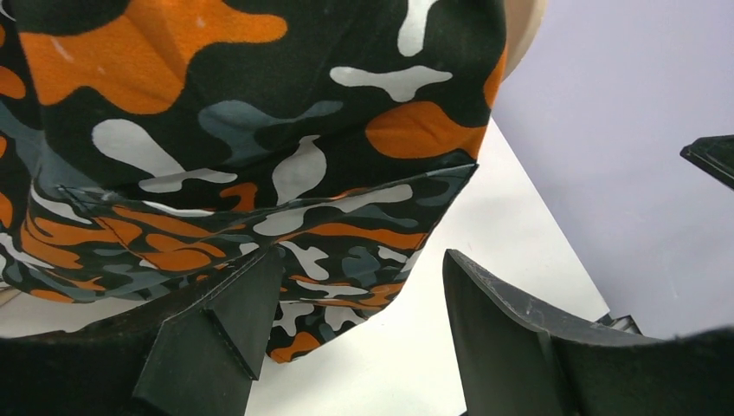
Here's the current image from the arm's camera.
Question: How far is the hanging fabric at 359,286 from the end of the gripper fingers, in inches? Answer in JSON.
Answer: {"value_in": 3.7}

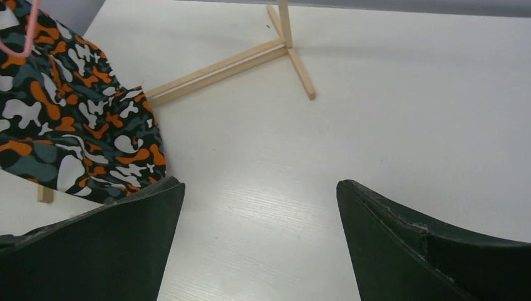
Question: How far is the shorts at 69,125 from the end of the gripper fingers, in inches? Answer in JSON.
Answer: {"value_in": 14.7}

